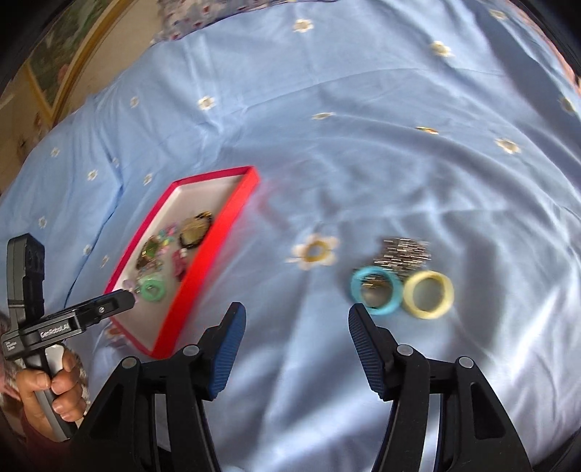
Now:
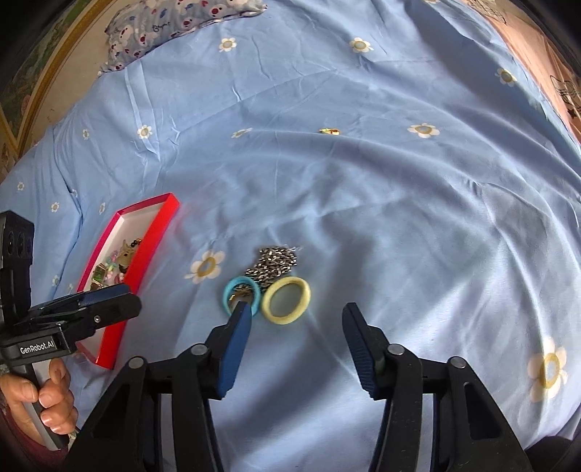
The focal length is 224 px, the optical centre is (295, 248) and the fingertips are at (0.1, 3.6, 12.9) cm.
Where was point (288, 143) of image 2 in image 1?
[388, 134]
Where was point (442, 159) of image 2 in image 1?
[529, 178]
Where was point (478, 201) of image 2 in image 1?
[558, 222]
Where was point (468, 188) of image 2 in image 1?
[551, 209]
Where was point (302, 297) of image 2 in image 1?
[444, 292]
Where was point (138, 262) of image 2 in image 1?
[213, 239]
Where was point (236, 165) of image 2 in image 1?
[332, 147]
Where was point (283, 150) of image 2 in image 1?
[384, 141]
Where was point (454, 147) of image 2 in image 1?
[535, 167]
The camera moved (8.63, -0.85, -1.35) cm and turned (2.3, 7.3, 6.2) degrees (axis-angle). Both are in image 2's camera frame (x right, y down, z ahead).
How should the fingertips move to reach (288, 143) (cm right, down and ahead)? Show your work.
Match in image 1: (388, 134)
Lens distortion: too large to triangulate
Depth ≈ 29.2 cm
Right of the camera ≈ -1.0 cm
Down from the camera ≈ -15.0 cm
Offset = (right, down, depth) − fingertips = (-1.0, -15.0, 29.2) − (0.1, 3.6, 12.9) = (-1.1, -18.6, 16.3) cm
Between the fingers? no
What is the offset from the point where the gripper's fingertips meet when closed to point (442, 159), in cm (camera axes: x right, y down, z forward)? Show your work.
Match in image 1: (529, 178)
Lens distortion: too large to triangulate
Depth ≈ 18.7 cm
Right of the camera ≈ 15.8 cm
Down from the camera ≈ -9.5 cm
Offset = (right, down, depth) − fingertips = (15.8, -9.5, 18.7) − (0.1, 3.6, 12.9) = (15.7, -13.1, 5.8) cm
Between the fingers? no
